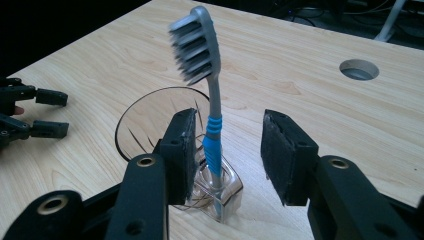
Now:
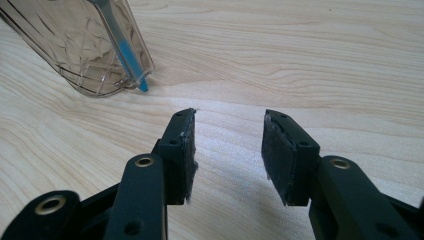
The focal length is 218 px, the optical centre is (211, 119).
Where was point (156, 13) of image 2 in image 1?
[235, 114]
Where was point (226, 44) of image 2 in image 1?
hidden
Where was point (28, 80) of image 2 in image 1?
[118, 161]
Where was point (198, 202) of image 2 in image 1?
out of view
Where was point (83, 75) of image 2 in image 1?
hidden
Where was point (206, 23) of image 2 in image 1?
hidden
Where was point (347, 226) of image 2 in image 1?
on the gripper
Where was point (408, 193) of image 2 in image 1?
out of view
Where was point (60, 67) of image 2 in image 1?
hidden
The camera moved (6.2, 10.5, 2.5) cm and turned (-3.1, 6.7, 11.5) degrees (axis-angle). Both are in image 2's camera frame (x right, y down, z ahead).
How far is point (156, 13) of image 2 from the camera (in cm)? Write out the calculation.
In image 1: (235, 114)
Lens distortion: small
Corrected for the turn = (235, 114) rotated by (3.1, -6.7, -11.5) degrees = (207, 100)
Disparity in y = 100 − 13 = 87 px
Pixels from centre = 100 − 119 = -19 px
Depth = (focal length × move down − pixels from centre × move ahead) / disparity = (218 × 10.5 − (-19) × 2.5) / 87 = (2289 − (-47.5)) / 87 = 2336.5 / 87 = 26.9 cm
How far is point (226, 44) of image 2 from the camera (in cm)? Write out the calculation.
In image 1: hidden, so can't triangulate
Depth ≈ 20.6 cm
